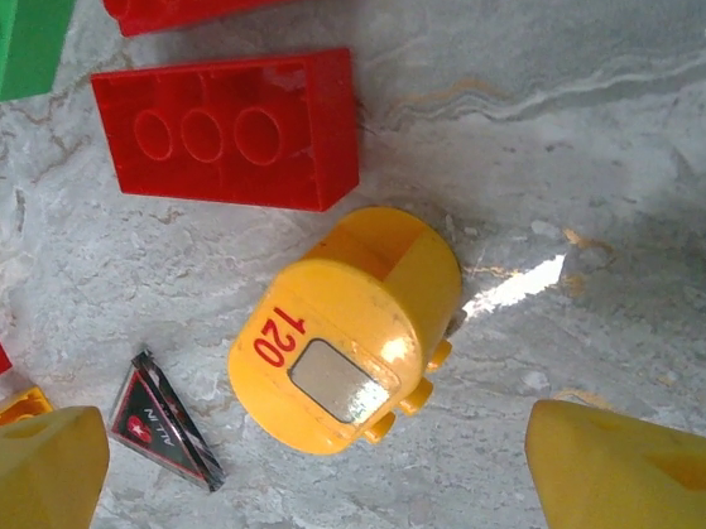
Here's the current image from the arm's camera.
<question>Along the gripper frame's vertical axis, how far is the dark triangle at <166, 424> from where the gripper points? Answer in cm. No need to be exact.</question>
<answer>9 down</answer>
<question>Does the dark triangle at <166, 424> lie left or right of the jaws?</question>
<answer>left</answer>
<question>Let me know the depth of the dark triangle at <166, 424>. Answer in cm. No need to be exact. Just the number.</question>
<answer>21</answer>
